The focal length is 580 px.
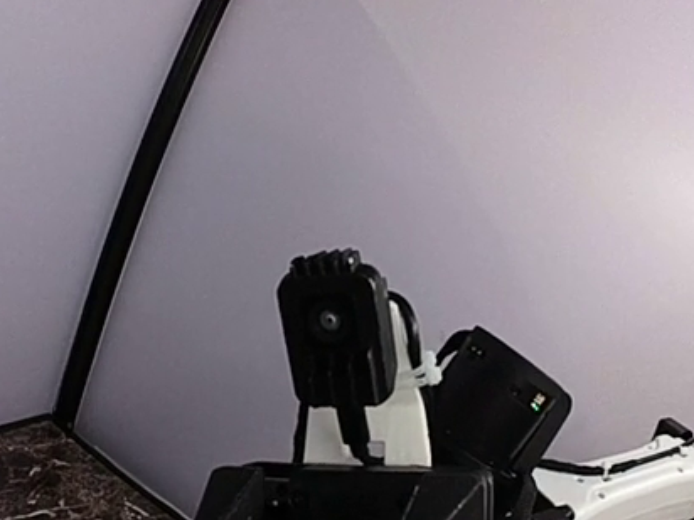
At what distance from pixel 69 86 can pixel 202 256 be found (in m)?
0.306

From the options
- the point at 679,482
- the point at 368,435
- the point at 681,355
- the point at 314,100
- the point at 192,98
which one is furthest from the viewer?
the point at 192,98

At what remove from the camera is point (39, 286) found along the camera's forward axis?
2.459 ft

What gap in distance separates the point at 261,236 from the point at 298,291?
59.4 centimetres

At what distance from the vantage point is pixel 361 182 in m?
0.739

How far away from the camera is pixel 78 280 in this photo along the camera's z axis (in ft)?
2.698

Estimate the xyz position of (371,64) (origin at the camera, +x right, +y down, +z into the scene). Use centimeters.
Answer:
(3.4, -25.8, 73.8)

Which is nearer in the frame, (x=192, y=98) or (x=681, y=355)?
(x=681, y=355)

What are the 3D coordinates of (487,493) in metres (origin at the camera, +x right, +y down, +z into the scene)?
(0.046, 0.074, 0.171)

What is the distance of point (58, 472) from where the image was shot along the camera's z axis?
704 millimetres

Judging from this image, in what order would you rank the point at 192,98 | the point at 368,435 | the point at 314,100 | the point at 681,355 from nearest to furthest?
the point at 368,435 → the point at 681,355 → the point at 314,100 → the point at 192,98

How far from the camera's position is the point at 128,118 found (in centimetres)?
78.5

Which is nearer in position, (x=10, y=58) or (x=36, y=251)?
(x=10, y=58)

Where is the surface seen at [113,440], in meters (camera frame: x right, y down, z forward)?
(-0.384, 0.295, 0.868)

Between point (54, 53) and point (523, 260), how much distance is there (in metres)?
0.619

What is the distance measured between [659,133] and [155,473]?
866mm

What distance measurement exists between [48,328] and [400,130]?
0.590 m

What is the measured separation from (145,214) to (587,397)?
67.6cm

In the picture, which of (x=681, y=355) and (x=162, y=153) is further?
(x=162, y=153)

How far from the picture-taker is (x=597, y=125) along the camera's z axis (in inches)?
25.26

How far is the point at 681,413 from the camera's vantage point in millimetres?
598

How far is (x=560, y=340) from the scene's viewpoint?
652 mm

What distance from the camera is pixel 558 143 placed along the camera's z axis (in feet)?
2.158
